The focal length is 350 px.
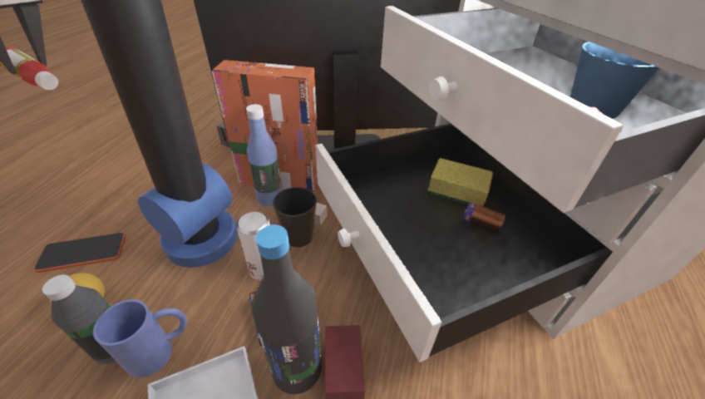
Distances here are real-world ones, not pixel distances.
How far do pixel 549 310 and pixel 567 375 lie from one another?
0.320 feet

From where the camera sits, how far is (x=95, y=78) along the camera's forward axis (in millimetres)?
1295

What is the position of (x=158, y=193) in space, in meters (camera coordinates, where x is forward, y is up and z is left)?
(0.593, 0.011, 0.328)

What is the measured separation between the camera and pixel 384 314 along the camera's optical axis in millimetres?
612

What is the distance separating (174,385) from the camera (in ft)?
1.690

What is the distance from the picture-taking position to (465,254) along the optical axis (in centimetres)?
56.0

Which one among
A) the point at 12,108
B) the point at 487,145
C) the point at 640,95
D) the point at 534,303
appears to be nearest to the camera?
the point at 487,145

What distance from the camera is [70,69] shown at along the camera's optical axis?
4.431 feet

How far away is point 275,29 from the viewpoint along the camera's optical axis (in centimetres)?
74.3

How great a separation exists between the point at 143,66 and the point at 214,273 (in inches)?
15.09

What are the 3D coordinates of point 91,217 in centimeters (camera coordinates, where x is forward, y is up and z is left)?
(76.8, -3.9, 57.2)

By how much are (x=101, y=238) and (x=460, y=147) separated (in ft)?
2.529

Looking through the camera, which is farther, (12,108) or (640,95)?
(12,108)

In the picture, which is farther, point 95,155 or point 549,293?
point 95,155

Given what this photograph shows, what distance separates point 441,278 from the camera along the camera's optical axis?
525 mm

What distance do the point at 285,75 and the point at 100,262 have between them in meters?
0.507

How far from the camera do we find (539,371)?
54.6 cm
